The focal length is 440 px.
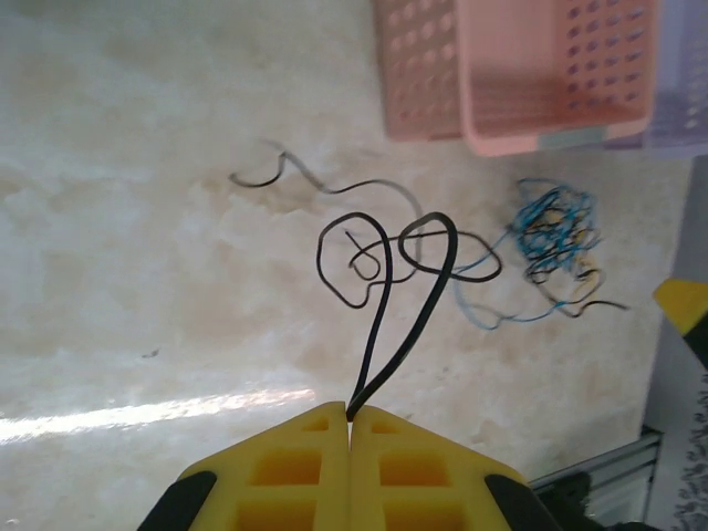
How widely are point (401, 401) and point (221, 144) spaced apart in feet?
0.786

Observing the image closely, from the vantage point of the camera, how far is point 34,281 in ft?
0.694

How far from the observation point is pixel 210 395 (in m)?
0.269

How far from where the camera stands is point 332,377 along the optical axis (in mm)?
317

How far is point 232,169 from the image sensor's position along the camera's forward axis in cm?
25.5

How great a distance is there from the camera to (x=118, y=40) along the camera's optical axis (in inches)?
8.47

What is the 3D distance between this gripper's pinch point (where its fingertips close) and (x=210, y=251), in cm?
18.6

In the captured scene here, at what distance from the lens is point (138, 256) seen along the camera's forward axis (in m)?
0.235

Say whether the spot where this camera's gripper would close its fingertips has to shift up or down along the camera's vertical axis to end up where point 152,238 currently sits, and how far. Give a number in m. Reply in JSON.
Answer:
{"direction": "up", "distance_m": 0.051}

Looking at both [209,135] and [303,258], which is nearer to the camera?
[209,135]

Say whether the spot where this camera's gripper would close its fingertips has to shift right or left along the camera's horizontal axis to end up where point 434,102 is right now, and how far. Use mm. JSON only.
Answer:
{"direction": "right", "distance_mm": 53}

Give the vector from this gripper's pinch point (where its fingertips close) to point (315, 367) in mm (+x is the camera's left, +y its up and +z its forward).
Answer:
(23, -35, 214)

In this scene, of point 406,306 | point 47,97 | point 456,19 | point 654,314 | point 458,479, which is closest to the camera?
point 458,479

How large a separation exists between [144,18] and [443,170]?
22.4 cm

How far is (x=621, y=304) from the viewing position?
1.759 ft

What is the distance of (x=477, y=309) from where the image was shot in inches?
15.39

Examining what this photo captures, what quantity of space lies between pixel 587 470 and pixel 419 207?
456 millimetres

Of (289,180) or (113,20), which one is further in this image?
(289,180)

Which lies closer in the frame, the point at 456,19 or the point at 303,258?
the point at 456,19

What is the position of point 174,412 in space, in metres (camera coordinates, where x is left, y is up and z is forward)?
(0.103, -0.085, 0.258)

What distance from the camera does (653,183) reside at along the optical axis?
53.4cm

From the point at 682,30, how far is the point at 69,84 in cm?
63.5

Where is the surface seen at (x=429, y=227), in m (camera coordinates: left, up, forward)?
(-0.066, 0.033, 0.345)

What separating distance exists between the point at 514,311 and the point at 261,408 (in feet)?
0.859

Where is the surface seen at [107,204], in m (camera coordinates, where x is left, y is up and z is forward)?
(0.124, 0.034, 0.223)

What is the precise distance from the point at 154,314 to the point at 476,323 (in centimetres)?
27.1

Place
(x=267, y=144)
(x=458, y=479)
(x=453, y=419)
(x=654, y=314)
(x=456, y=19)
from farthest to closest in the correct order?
(x=654, y=314) > (x=453, y=419) > (x=267, y=144) > (x=456, y=19) > (x=458, y=479)
